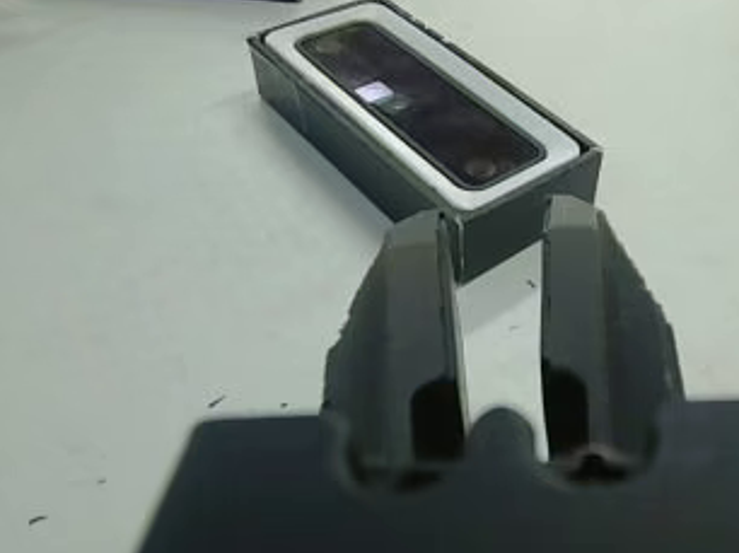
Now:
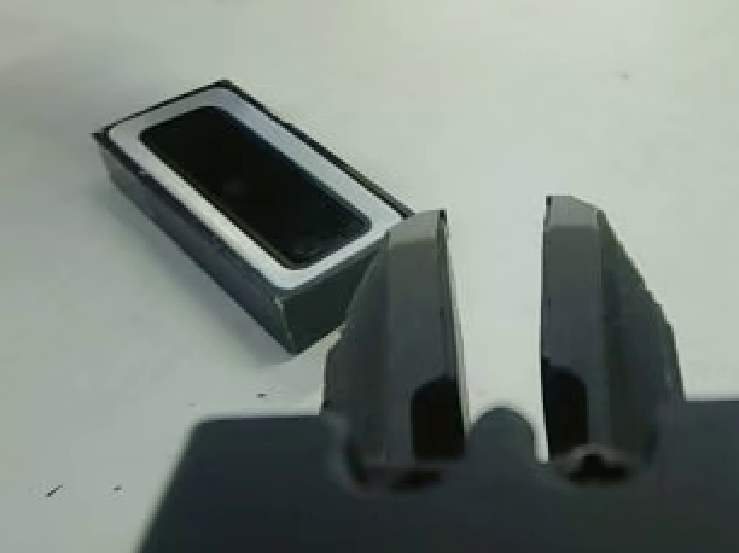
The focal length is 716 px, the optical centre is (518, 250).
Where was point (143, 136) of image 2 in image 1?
[299, 45]
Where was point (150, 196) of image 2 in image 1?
[312, 106]
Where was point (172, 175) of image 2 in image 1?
[333, 86]
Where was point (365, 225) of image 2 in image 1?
[541, 153]
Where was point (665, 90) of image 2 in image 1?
out of view
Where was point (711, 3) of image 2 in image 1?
out of view
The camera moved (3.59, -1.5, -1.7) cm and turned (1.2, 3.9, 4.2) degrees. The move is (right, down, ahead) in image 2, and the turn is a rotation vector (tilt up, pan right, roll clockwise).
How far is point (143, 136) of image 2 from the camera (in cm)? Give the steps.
Match in image 1: (299, 45)
Lens distortion: small
Corrected for the turn = (299, 45) rotated by (-1.2, -3.9, -4.2) degrees = (232, 75)
Disparity in x = 232 - 143 = 89 px
Pixels from centre = 232 - 518 = -286 px
Depth = (focal length · move right - pixels from centre · move ahead) / disparity = (716 · 3.59 - (-286) · (-1.7)) / 89 = (2570.44 - 486.2) / 89 = 2084.24 / 89 = 23.4 cm
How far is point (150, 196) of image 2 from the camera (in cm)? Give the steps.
Match in image 1: (312, 106)
Lens distortion: small
Corrected for the turn = (312, 106) rotated by (-1.2, -3.9, -4.2) degrees = (249, 136)
Disparity in x = 249 - 150 = 99 px
Pixels from centre = 249 - 518 = -269 px
Depth = (focal length · move right - pixels from centre · move ahead) / disparity = (716 · 3.59 - (-269) · (-1.7)) / 99 = (2570.44 - 457.3) / 99 = 2113.14 / 99 = 21.3 cm
